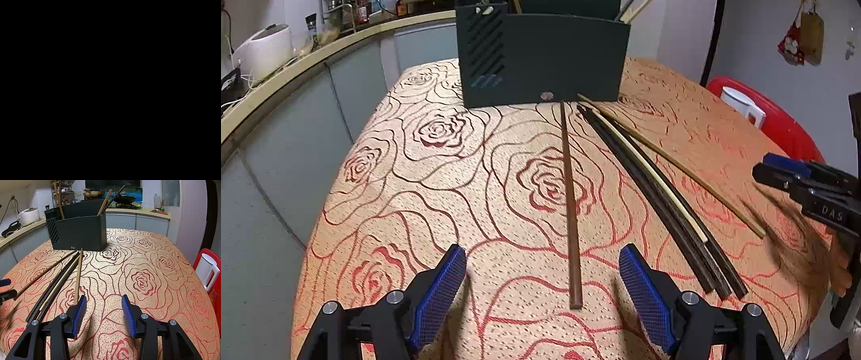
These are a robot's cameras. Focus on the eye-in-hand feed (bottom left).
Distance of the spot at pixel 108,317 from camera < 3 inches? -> no
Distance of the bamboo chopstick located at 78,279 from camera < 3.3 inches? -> no
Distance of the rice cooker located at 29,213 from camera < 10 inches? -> no
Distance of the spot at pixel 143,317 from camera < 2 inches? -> no
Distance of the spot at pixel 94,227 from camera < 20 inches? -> yes
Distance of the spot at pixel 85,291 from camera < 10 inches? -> yes
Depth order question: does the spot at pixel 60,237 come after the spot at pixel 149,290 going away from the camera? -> yes
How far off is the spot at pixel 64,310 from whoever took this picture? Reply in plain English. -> Its depth is about 6 inches.
